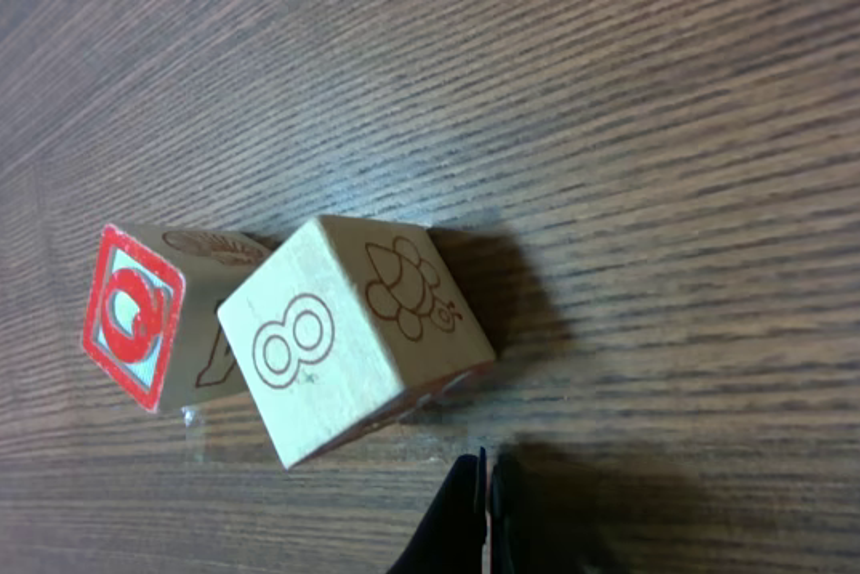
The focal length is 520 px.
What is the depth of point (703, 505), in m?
0.082
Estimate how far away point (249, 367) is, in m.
0.085
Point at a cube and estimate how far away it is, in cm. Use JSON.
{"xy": [353, 329], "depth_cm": 7.5}
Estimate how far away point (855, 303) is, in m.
0.072
